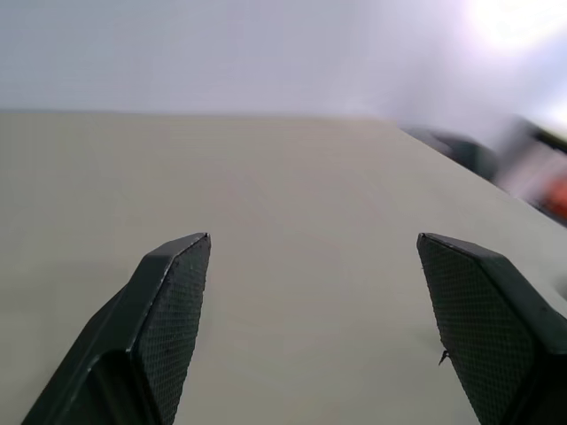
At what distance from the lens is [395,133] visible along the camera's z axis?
865 mm

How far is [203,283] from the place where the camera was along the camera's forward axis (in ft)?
0.324

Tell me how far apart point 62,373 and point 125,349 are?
0.011 meters

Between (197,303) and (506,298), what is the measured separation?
0.233ft

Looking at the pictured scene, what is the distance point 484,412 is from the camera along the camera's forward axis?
7.1 cm

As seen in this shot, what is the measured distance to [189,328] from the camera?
8.3 cm

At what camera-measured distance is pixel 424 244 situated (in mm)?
102

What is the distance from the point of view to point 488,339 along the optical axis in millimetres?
70

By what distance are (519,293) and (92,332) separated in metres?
0.080

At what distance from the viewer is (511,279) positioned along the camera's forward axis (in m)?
0.070

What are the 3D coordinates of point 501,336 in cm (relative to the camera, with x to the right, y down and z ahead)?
(4.2, 2.4, 6.6)

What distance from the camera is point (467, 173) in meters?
0.834

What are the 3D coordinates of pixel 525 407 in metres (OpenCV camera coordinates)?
(0.044, 0.035, 0.061)

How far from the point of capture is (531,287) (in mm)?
68

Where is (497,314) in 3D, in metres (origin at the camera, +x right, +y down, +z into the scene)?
(0.042, 0.020, 0.067)
